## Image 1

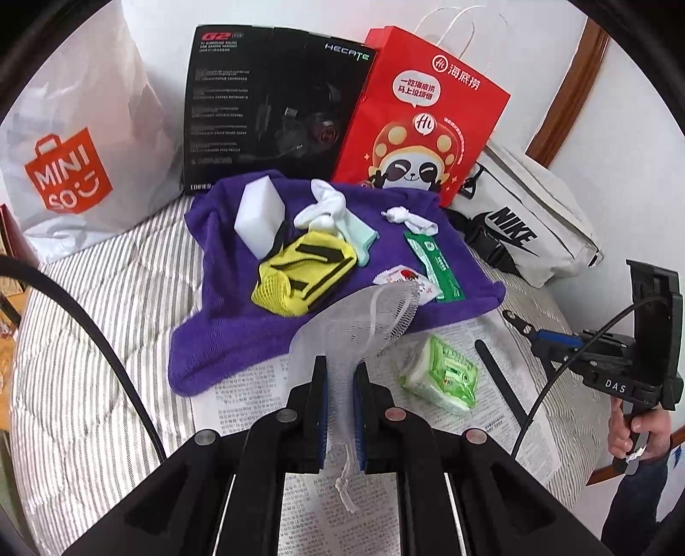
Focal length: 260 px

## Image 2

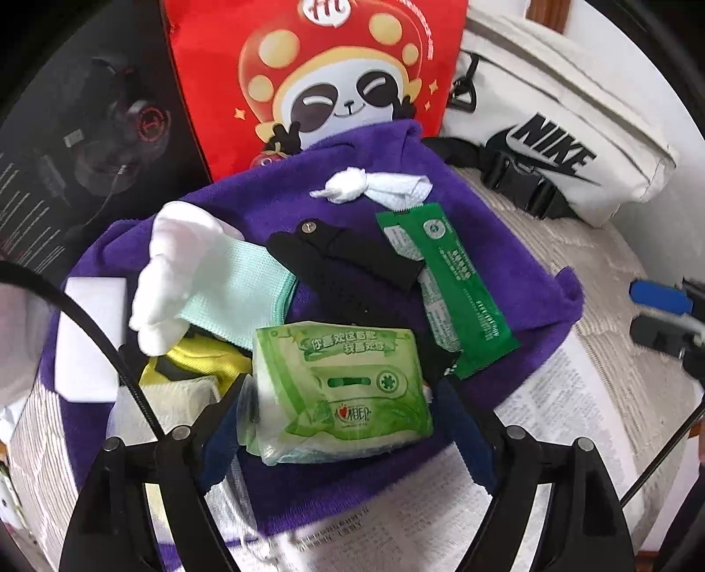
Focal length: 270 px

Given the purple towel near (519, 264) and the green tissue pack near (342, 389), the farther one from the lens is the purple towel.
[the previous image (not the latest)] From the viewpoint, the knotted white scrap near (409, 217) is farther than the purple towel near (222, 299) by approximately 18.0 cm.
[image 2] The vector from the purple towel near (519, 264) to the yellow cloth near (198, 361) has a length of 19.8 cm.
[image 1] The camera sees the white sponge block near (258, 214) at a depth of 23.2 cm.
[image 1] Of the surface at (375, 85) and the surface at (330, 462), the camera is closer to the surface at (330, 462).
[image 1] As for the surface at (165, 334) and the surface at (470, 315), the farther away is the surface at (470, 315).
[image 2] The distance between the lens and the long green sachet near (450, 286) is 16.6 cm.
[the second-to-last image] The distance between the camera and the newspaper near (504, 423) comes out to 23.1 cm.
